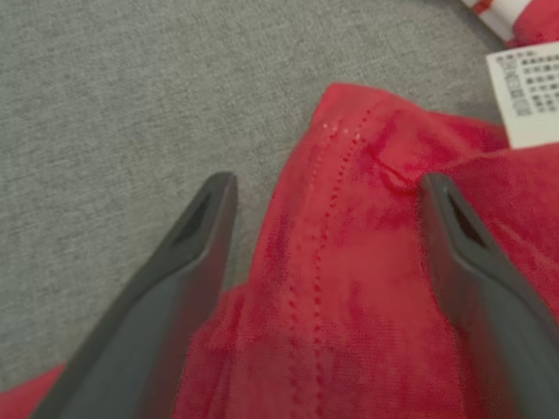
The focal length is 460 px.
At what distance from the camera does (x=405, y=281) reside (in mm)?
102

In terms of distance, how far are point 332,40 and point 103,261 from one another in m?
0.09

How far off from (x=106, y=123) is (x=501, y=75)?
10.0 cm

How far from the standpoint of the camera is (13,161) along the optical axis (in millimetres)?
120

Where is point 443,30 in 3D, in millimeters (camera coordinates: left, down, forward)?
(-50, -55, 134)

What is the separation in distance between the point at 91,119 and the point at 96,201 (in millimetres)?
23

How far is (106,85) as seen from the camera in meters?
0.13

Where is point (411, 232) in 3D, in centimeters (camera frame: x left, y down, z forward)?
(-3.1, 0.5, 10.8)

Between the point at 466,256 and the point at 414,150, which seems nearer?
the point at 466,256

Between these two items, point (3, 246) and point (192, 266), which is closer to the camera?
point (192, 266)

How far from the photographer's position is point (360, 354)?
95mm

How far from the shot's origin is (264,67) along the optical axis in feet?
0.42

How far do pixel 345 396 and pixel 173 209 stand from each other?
2.31 inches

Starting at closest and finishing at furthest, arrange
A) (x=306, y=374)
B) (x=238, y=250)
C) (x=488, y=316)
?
(x=488, y=316), (x=306, y=374), (x=238, y=250)

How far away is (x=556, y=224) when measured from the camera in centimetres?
8.6

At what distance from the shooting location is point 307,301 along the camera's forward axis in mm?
98

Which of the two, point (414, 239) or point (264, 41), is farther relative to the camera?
point (264, 41)

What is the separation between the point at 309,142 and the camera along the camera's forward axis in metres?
0.11

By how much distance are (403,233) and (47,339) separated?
8.4cm

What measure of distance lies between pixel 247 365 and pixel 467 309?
0.04m

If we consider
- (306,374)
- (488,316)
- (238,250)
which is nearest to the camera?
(488,316)

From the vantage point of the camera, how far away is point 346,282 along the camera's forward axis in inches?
3.95

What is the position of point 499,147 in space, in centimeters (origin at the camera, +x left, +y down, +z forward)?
(-5.4, -1.5, 10.9)
